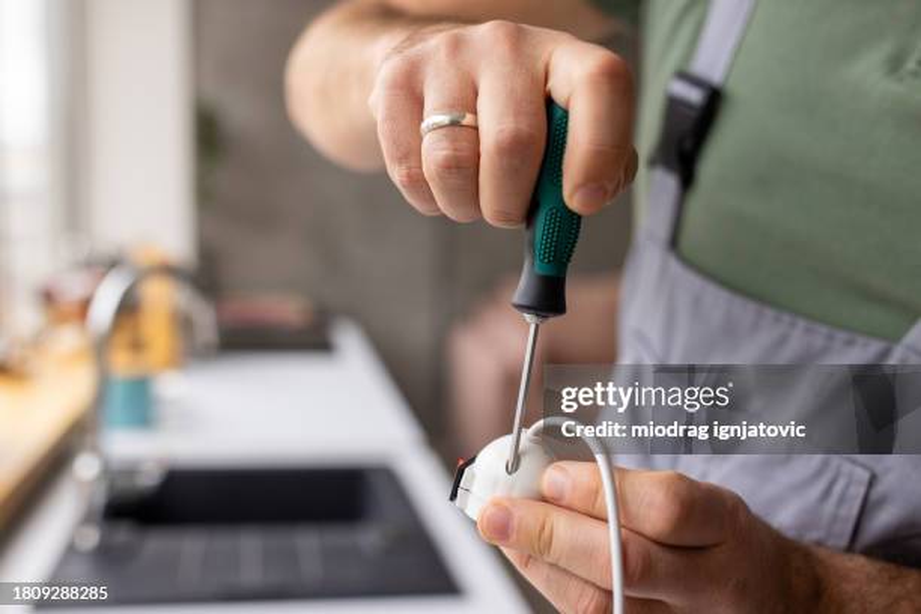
the black strap buckle longest visible dimension - 59 mm
length of the kitchen faucet - 339 mm
the screwdriver z-depth - 666 mm
the black strap buckle-the kitchen faucet closer to camera - the black strap buckle
measured depth of the silver ring on finger - 659 mm
